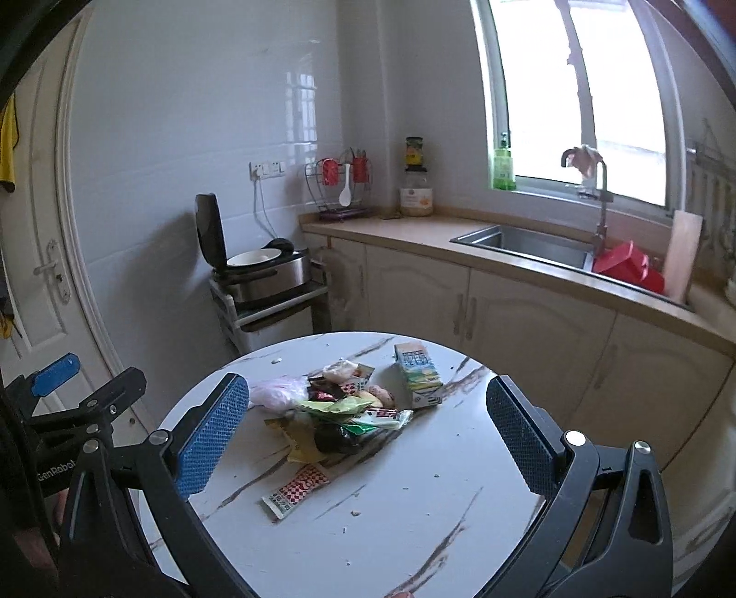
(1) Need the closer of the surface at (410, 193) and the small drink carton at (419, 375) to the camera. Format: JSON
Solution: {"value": "small drink carton at (419, 375)"}
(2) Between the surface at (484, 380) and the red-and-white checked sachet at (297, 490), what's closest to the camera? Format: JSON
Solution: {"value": "red-and-white checked sachet at (297, 490)"}
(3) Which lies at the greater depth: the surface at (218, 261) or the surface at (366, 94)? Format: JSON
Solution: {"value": "surface at (366, 94)"}
